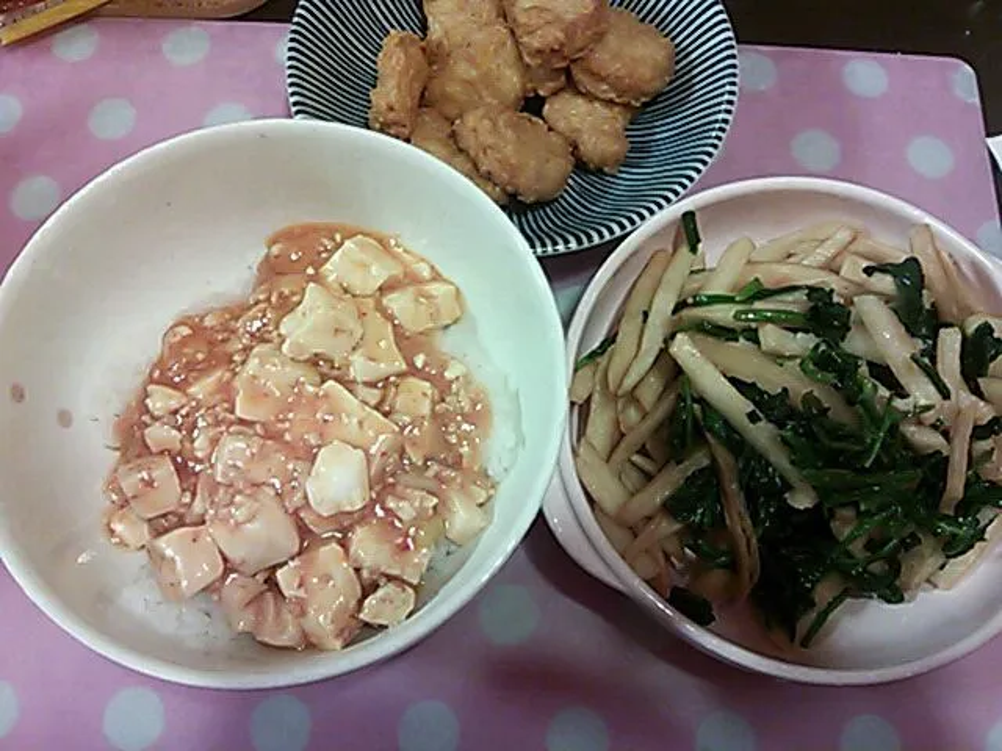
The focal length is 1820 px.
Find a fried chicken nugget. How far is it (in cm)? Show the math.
Pixel: (515, 152)
Edges: (459, 119), (565, 182)
Apparent size = √((565 − 459)² + (182 − 119)²) = 123 px
Real size ≈ 4.4 cm
Depth = focal length × real size ÷ apparent size = 1820 × 4.4 ÷ 123 = 65.1 cm
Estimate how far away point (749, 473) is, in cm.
59.8
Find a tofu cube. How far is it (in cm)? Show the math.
Pixel: (323, 595)
Edges: (309, 549), (340, 648)
Apparent size = √((340 − 309)² + (648 − 549)²) = 104 px
Real size ≈ 3.1 cm
Depth = focal length × real size ÷ apparent size = 1820 × 3.1 ÷ 104 = 54.2 cm
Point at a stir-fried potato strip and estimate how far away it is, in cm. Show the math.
Pixel: (636, 318)
Edges: (609, 390), (659, 251)
Apparent size = √((659 − 609)² + (390 − 251)²) = 148 px
Real size ≈ 5.1 cm
Depth = focal length × real size ÷ apparent size = 1820 × 5.1 ÷ 148 = 62.7 cm
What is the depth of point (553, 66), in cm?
66.5
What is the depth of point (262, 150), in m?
0.58
